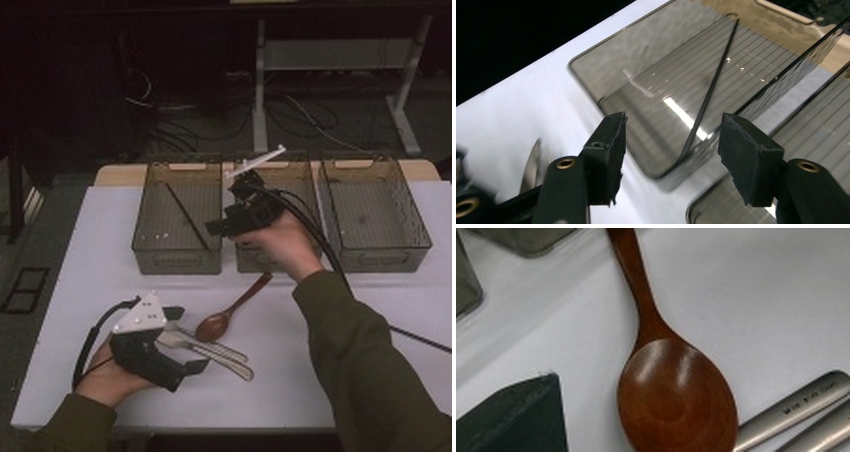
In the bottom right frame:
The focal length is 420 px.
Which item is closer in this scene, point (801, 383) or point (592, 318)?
point (801, 383)

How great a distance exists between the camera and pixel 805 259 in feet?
0.76

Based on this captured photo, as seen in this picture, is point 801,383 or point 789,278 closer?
point 801,383

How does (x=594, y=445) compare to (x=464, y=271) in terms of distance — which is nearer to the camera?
(x=594, y=445)

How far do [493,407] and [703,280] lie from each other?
157 millimetres

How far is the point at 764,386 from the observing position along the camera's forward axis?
17.2cm

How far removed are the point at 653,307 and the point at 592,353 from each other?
0.111ft

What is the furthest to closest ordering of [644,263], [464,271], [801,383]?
[644,263] > [464,271] > [801,383]

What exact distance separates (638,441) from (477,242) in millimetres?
163

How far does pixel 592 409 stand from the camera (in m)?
0.17

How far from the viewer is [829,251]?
0.772ft

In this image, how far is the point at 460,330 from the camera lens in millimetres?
204

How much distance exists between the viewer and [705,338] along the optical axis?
0.19 metres

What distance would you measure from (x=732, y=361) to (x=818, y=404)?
1.67 inches

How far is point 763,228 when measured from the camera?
253 millimetres

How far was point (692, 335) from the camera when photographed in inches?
7.63

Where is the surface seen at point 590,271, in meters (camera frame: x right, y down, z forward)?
(-0.031, -0.036, 0.230)

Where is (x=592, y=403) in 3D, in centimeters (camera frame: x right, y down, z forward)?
(-2.3, 2.5, 17.2)

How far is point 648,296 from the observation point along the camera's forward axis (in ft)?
0.66

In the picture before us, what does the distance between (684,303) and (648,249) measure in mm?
48

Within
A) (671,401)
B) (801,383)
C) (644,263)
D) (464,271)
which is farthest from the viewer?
(644,263)

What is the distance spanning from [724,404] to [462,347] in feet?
0.39

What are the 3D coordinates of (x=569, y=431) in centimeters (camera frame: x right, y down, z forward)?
(-3.0, 3.5, 16.4)
